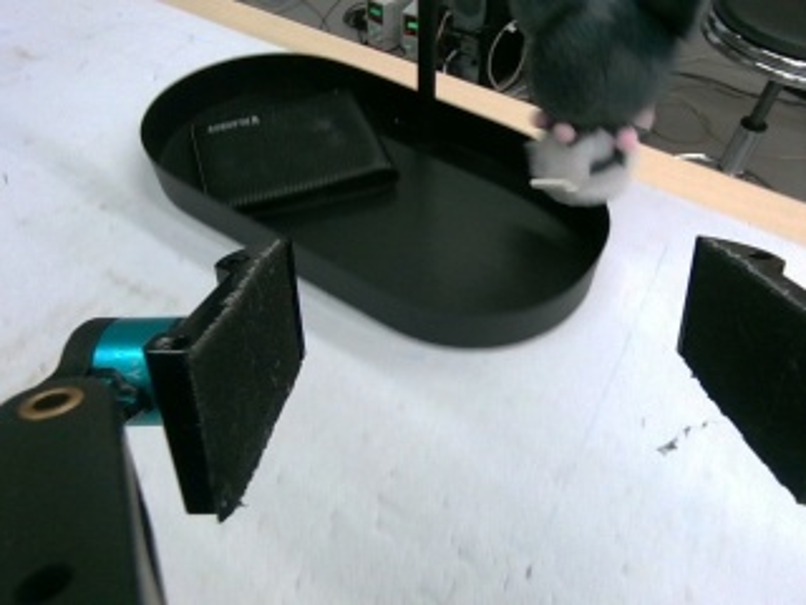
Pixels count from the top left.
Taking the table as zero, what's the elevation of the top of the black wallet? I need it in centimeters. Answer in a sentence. It reaches 2.0 centimeters.
